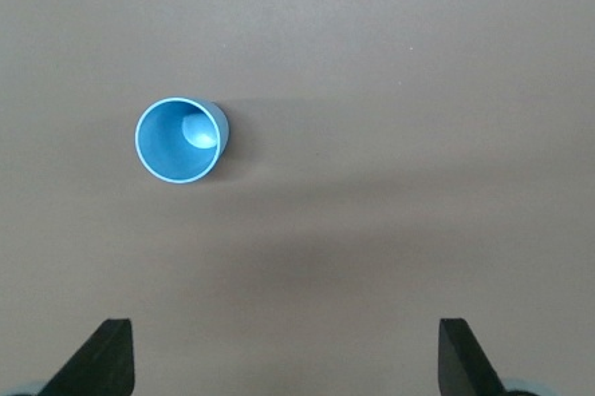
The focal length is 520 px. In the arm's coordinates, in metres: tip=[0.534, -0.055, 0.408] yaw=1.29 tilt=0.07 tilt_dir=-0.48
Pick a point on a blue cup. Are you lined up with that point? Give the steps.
Blue cup: pixel (184, 131)
Spot straight below the gripper: (316, 129)
Offset right in the picture ≈ -0.146 m
Offset up in the picture ≈ 0.001 m
Picture right, in the arm's axes = (cos(yaw), sin(yaw)) = (cos(1.29), sin(1.29)) = (0.277, 0.961)
Picture up, in the arm's axes = (-sin(yaw), cos(yaw)) = (-0.961, 0.277)
Move = offset right * picture right + offset up * picture up = -0.146 * (0.277, 0.961) + 0.001 * (-0.961, 0.277) = (-0.041, -0.140) m
Goal = tip + move = (0.534, -0.055) + (-0.041, -0.140) = (0.493, -0.195) m
Distance to move = sqrt((-0.041)^2 + (-0.140)^2) = 0.146 m
Lined up (within 0.02 m)? 0.146 >= 0.02, so no
